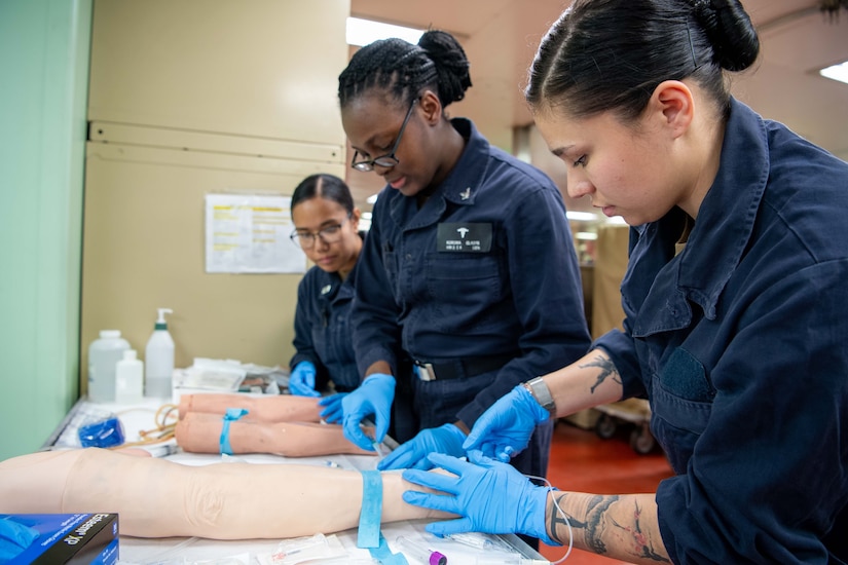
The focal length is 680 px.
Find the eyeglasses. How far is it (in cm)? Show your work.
Location: (388, 156)
Endpoints: (364, 172), (419, 99)
Span in pixels = sqrt((419 - 364)^2 + (172 - 99)^2) = 91 px
Actual span ≈ 15.7 cm
Distance = focal length * actual span / span in pixels = 680 * 15.7 / 91 = 117.3 cm
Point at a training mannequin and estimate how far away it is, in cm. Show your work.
Location: (262, 436)
Endpoints: (174, 431), (373, 452)
Span in pixels = sqrt((373 - 174)^2 + (452 - 431)^2) = 200 px
Actual span ≈ 33.7 cm
Distance = focal length * actual span / span in pixels = 680 * 33.7 / 200 = 114.6 cm
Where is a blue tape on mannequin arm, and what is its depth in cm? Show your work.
Location: (370, 510)
Endpoints: (368, 548), (373, 471)
Span in pixels = sqrt((373 - 368)^2 + (548 - 471)^2) = 77 px
Actual span ≈ 10.0 cm
Distance = focal length * actual span / span in pixels = 680 * 10.0 / 77 = 88.3 cm
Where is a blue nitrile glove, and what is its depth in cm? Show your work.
Location: (481, 496)
Endpoints: (403, 476), (545, 513)
Span in pixels = sqrt((545 - 403)^2 + (513 - 476)^2) = 147 px
Actual span ≈ 18.5 cm
Distance = focal length * actual span / span in pixels = 680 * 18.5 / 147 = 85.6 cm
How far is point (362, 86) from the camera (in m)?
1.143
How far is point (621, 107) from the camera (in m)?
0.739
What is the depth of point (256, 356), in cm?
182.4
